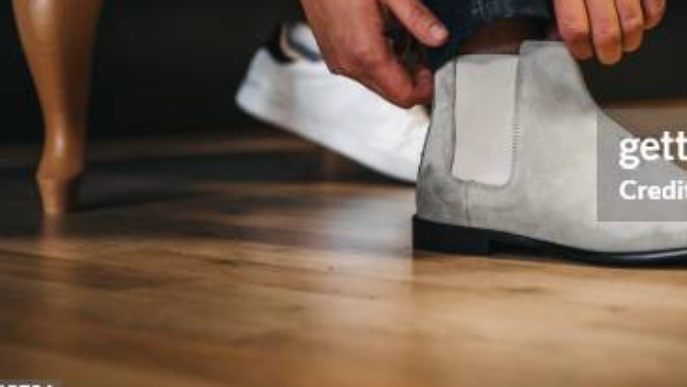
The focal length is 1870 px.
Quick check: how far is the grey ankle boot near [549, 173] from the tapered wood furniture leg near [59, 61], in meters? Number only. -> 0.512
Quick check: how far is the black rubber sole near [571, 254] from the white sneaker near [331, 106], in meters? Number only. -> 0.590
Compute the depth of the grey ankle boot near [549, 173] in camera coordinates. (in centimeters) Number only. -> 128.3
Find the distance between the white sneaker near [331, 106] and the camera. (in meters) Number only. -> 1.836
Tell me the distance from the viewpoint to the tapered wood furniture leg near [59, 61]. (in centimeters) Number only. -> 158.6
